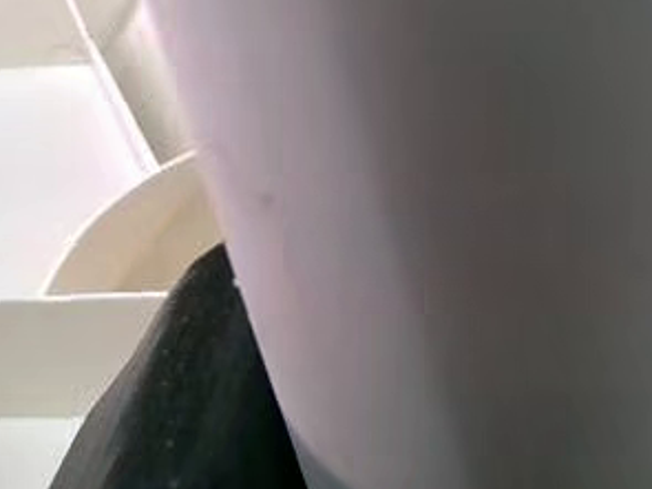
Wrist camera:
Which object has the greater depth, the spot at pixel (x=14, y=200) or the spot at pixel (x=279, y=450)?
the spot at pixel (x=14, y=200)

Compute the depth of the spot at pixel (x=180, y=357) in camera coordinates.
around 6.6 centimetres

What's the depth of the spot at pixel (x=624, y=63) in this frame?
around 4.6 centimetres

I'd like the distance from the camera to the spot at pixel (x=295, y=40).
around 4.9 centimetres

What's the as-the-crow-flies distance from the spot at pixel (x=624, y=63) to the spot at pixel (x=279, y=450)?
around 3.6 centimetres

is the spot at pixel (x=330, y=448) closer than 10 centimetres to the camera
Return a boolean.
true

